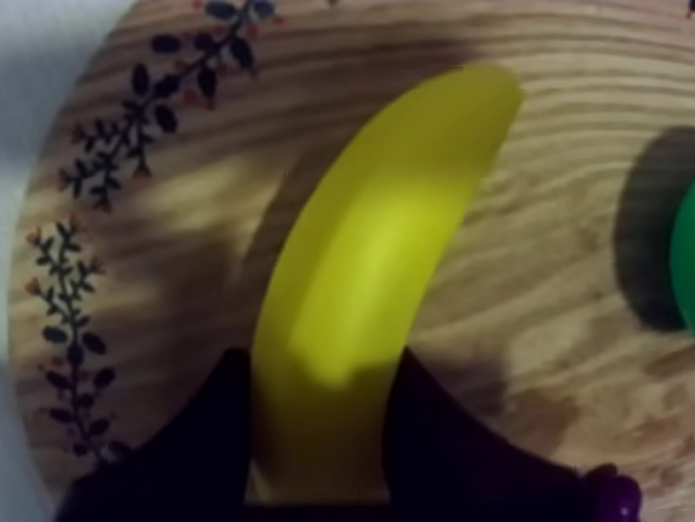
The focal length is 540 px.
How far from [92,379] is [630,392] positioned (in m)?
0.19

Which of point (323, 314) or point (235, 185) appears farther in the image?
point (235, 185)

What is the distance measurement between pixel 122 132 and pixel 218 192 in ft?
0.10

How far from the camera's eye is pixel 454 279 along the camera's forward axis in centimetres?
16.1

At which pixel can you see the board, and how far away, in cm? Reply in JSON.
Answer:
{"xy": [162, 278], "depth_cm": 14.4}

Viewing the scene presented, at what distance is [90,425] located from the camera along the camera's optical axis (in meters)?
0.15

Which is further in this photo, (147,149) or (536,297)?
(536,297)

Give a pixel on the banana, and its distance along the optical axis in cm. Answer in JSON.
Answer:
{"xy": [369, 278], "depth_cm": 10.0}

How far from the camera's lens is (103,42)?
12.7 cm

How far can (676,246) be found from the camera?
0.14 meters

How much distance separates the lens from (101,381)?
145mm

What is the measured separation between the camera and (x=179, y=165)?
0.14 metres

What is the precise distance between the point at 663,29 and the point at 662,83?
0.02m

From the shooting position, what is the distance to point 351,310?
10.0cm

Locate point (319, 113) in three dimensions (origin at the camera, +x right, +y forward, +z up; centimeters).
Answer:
(-0.7, 14.2, 4.0)

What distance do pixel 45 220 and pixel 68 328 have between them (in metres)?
0.03

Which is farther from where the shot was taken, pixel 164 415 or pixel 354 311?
pixel 164 415

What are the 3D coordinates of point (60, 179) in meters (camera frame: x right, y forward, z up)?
(-0.079, 0.132, 0.023)

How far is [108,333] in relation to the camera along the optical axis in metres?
0.14
